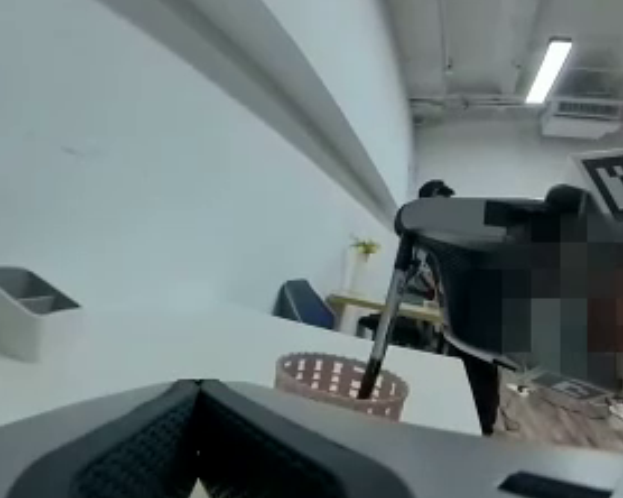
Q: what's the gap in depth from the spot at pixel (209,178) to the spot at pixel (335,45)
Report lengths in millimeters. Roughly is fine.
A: 398mm
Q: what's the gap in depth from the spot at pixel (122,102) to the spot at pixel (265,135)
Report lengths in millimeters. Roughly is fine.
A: 580mm
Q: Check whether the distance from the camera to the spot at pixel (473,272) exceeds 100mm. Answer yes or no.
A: yes
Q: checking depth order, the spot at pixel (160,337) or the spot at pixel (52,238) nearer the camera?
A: the spot at pixel (52,238)
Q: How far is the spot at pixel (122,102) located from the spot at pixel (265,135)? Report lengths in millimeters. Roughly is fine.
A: 623mm
